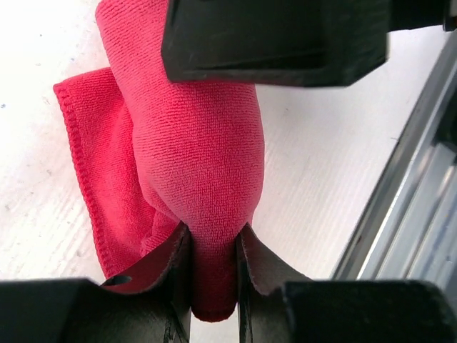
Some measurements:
### Estimate the straight-line distance from the gripper tips to the towel located at x=167, y=153.
Close to 5.3 cm.

